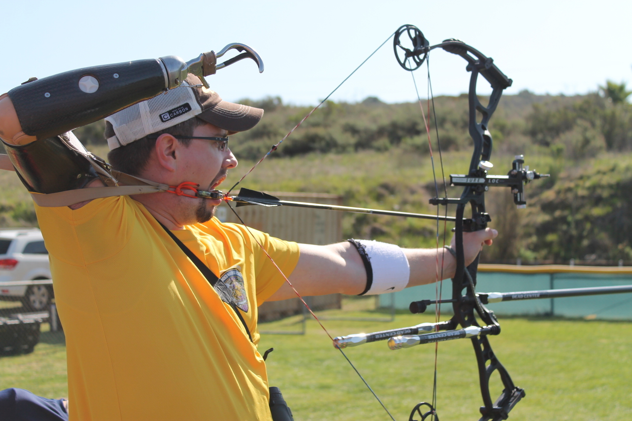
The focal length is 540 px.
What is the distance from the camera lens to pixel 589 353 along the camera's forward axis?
810 centimetres

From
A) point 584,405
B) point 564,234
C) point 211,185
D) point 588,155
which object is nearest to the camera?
point 211,185

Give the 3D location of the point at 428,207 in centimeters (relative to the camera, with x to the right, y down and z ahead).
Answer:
(497, -15, 2409)

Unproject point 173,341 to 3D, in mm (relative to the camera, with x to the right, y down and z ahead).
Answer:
(-406, 375, 1554)

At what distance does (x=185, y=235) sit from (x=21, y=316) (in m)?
7.11

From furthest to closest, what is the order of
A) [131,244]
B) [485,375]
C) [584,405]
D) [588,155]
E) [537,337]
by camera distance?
[588,155], [537,337], [584,405], [485,375], [131,244]

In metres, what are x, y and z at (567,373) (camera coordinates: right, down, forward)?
(3.26, 2.11, 7.05)

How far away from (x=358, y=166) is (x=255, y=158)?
21.9 ft

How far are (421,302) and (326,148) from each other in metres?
33.4

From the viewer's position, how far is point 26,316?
25.6 feet

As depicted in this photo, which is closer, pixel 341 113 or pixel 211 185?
pixel 211 185

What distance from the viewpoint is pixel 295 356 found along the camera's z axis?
26.5 feet

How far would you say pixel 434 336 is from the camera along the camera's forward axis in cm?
219

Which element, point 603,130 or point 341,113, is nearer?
point 603,130

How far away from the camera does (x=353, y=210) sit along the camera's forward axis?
2.31 metres

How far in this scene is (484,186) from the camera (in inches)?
105

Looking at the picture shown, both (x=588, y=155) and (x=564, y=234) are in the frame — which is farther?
(x=588, y=155)

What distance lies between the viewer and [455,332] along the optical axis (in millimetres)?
2295

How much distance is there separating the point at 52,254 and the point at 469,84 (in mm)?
2155

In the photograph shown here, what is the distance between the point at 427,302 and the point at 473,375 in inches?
199

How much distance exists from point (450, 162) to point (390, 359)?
63.6 feet

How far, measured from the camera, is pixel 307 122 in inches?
1463

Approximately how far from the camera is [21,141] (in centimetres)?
137
